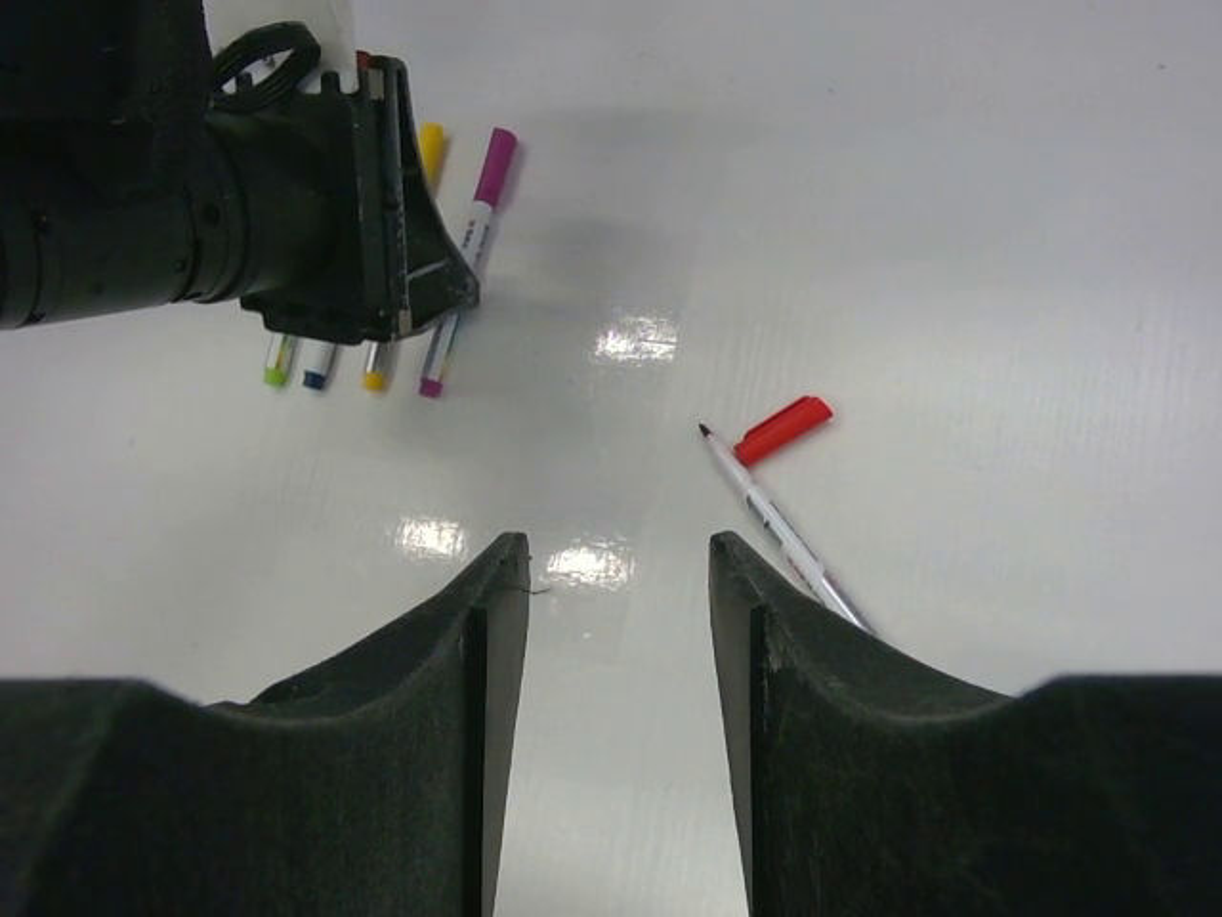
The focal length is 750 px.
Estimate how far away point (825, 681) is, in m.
0.07
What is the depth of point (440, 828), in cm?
7.6
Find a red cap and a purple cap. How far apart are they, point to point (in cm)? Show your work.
Red cap: pixel (808, 411), depth: about 31.0 cm
Purple cap: pixel (503, 144), depth: about 37.1 cm
Difference across the image: about 19.4 cm
Depth difference = 37.1 - 31.0 = 6.1 cm
Straight-line distance = sqrt(difference across the image^2 + depth difference^2) = sqrt(19.4^2 + 6.1^2) = 20.3 cm
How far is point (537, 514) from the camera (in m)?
0.34
